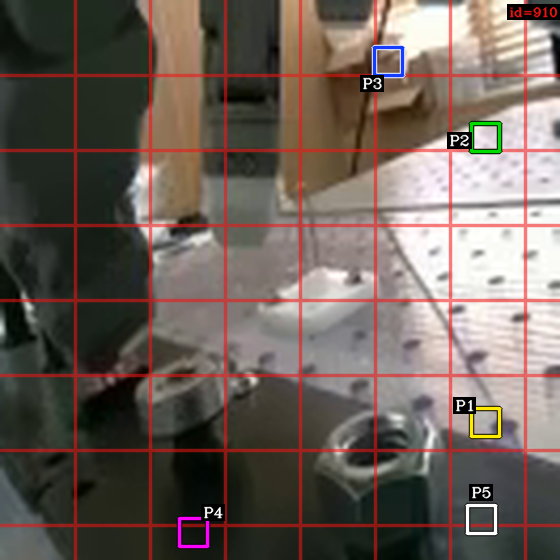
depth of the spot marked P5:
0.104 metres.
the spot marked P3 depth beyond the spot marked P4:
3.057 metres.
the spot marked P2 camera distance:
0.548 metres.
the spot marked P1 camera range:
0.138 metres.
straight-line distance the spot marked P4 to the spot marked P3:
3.268 metres.
